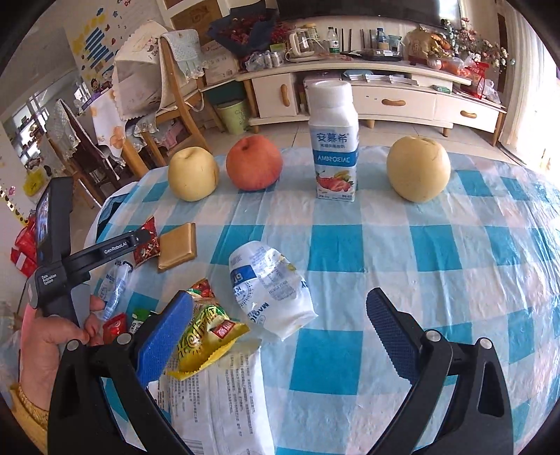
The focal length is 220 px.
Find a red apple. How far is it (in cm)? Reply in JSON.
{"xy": [253, 163], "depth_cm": 25.4}
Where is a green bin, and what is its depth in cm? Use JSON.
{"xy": [233, 113], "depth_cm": 129.8}
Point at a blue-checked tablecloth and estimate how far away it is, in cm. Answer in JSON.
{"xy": [437, 279], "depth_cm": 16.4}
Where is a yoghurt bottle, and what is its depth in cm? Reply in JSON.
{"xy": [334, 143], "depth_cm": 19.2}
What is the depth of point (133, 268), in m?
0.26
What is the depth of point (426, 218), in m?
0.21
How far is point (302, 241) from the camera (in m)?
0.23
